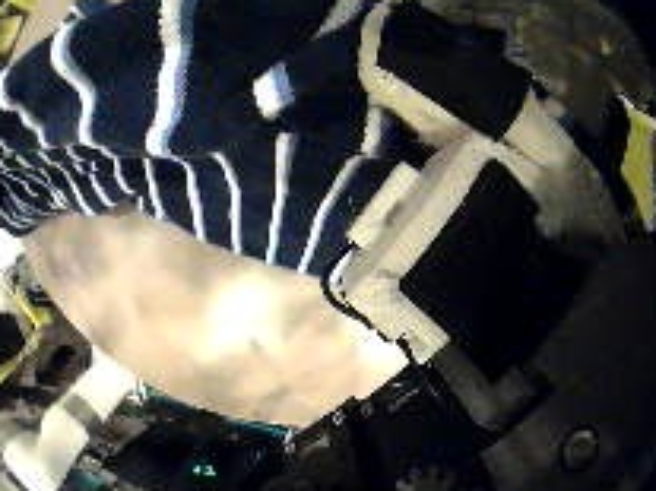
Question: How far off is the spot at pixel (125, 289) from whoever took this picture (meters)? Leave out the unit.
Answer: 0.223

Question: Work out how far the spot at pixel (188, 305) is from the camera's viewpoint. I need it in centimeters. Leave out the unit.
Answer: 23.1

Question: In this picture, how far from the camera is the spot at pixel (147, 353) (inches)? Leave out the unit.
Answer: 10.0

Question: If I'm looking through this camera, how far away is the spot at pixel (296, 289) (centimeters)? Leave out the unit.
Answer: 22.7

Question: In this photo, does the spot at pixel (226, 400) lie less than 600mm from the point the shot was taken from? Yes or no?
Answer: Yes

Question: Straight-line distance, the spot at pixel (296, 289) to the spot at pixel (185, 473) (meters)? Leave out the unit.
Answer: 0.411

